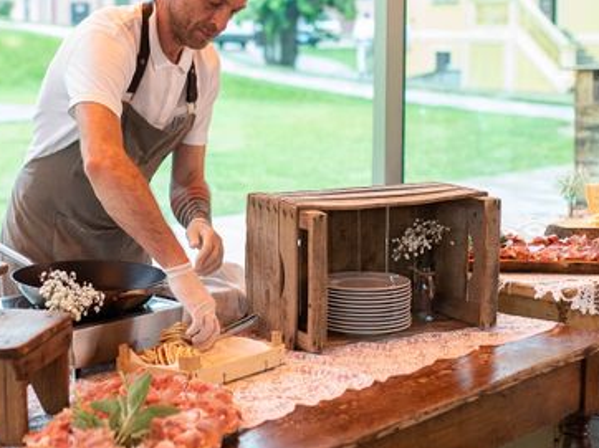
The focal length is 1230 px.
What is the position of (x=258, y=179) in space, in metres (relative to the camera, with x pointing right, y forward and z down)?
(-0.17, 5.09, -0.19)

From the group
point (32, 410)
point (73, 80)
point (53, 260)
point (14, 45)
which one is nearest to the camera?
point (32, 410)

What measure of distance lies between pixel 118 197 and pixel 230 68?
2743 millimetres

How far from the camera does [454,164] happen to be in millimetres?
5177

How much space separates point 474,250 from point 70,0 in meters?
2.07

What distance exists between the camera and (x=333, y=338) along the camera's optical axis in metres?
2.75

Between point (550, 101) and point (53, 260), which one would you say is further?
point (550, 101)

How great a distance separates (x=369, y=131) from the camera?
4838 mm

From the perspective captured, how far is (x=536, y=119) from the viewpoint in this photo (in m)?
5.70

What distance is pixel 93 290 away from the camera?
2.34m

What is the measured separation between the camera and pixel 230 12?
272cm

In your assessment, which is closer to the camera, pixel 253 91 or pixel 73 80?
pixel 73 80

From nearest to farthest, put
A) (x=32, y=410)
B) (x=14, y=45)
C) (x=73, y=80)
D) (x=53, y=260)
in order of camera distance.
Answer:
(x=32, y=410), (x=73, y=80), (x=53, y=260), (x=14, y=45)

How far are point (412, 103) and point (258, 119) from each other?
706mm

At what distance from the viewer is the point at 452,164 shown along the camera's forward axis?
5.17 meters

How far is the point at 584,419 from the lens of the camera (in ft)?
9.46

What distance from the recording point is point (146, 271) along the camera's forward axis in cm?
256

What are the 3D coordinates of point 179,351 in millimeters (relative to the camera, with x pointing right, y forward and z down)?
(-229, 2349, 243)

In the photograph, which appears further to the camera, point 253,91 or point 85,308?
point 253,91

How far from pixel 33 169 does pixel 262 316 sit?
0.80 m

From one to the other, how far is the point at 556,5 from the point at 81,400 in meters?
4.21

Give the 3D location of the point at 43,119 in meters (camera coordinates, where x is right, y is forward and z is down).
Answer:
(-0.63, 3.04, -0.26)

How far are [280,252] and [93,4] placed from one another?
215 cm
